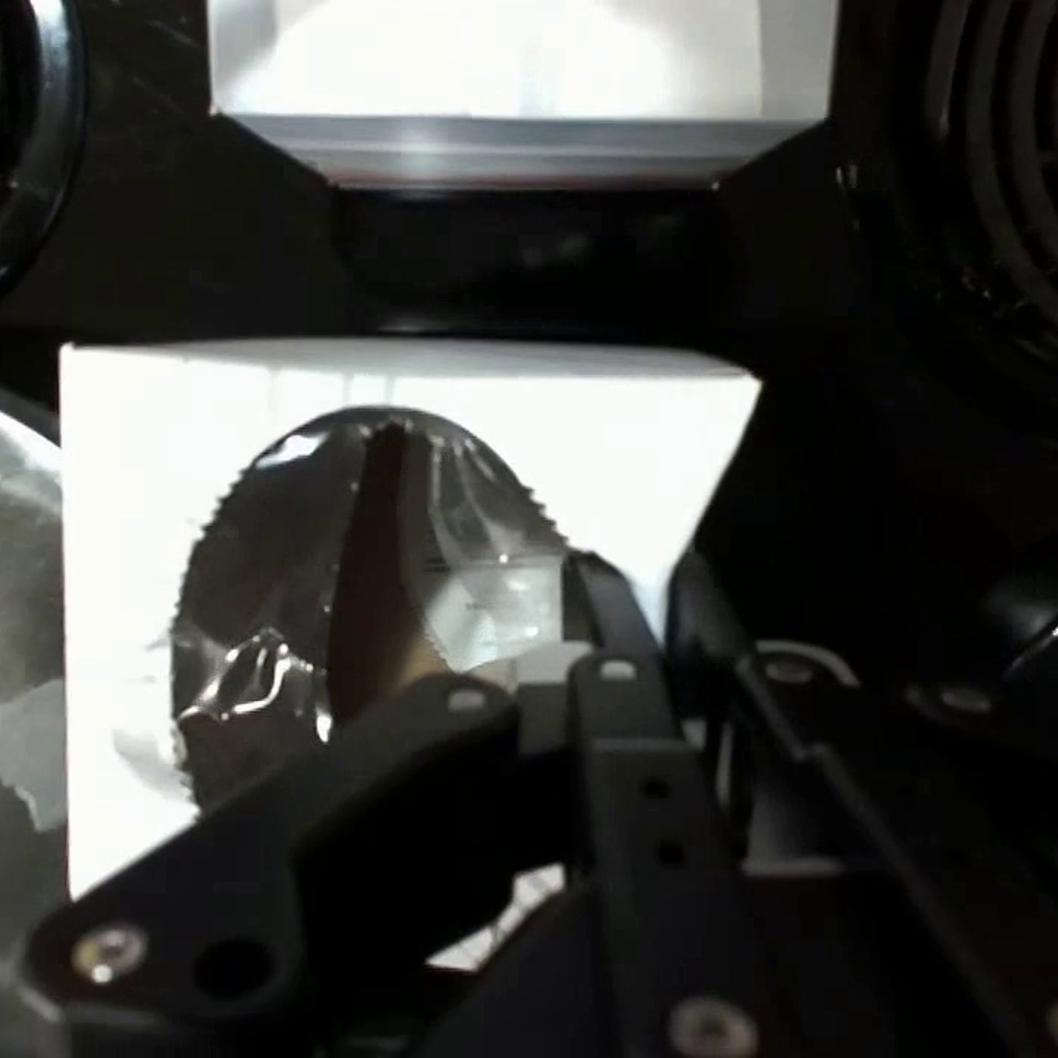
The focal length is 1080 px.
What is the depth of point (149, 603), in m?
0.174
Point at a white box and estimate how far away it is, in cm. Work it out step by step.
Pixel: (419, 93)
Edge pixels: (213, 94), (828, 94)
Size in the image = 828 - 213 = 615 px
Physical size ≈ 12.0 cm
Depth = focal length × physical size / size in the image = 1080 × 12.0 / 615 = 21.1 cm
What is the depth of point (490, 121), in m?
0.216
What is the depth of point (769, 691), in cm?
12.5
